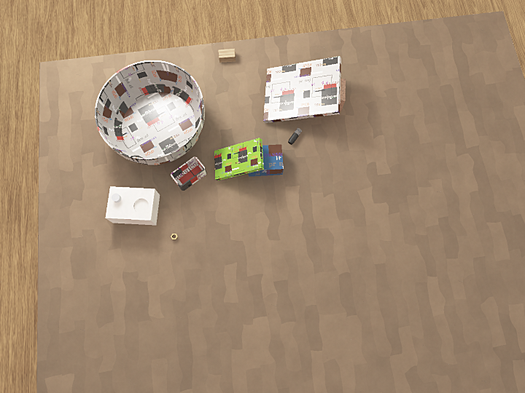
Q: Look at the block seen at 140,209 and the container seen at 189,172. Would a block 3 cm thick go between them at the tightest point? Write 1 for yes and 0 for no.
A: 1
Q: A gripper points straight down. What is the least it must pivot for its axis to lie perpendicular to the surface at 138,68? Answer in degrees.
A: 87°
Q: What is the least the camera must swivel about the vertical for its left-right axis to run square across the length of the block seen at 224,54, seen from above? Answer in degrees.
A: 86°
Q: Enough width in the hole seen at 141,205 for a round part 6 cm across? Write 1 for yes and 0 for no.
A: 0
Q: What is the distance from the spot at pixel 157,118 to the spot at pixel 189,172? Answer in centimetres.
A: 15 cm
